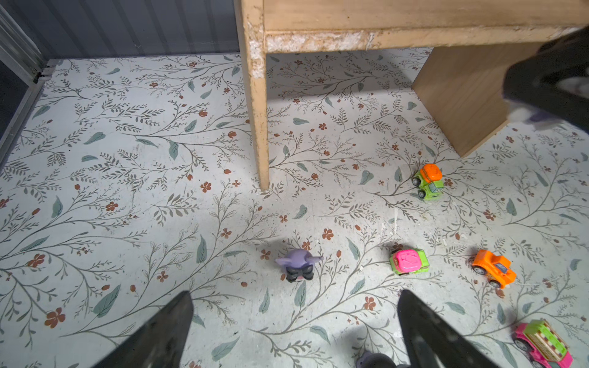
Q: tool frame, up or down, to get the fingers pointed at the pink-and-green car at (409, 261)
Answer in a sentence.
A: For pointing at the pink-and-green car at (409, 261), the required vertical shift in the tool frame is down.
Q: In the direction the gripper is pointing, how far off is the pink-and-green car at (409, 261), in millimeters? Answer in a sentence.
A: The along-axis distance from the fingertips to the pink-and-green car at (409, 261) works out to 130 millimeters.
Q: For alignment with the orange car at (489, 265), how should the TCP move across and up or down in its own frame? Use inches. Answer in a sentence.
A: To center the orange car at (489, 265) on the tool axis, the gripper moves 10.5 inches right and 5.1 inches down.
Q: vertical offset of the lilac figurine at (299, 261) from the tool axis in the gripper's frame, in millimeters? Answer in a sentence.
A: For the arm to point straight at the lilac figurine at (299, 261), its up/down shift in gripper coordinates is 89 millimeters down.
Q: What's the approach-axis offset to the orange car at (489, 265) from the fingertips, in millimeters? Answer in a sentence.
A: Measured along the approach axis, the fingertips are short of the orange car at (489, 265) by 139 millimeters.
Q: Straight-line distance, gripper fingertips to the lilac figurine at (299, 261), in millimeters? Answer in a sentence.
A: The lilac figurine at (299, 261) lies roughly 141 millimeters from the fingertips.
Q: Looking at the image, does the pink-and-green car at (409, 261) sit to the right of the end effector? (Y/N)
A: Y
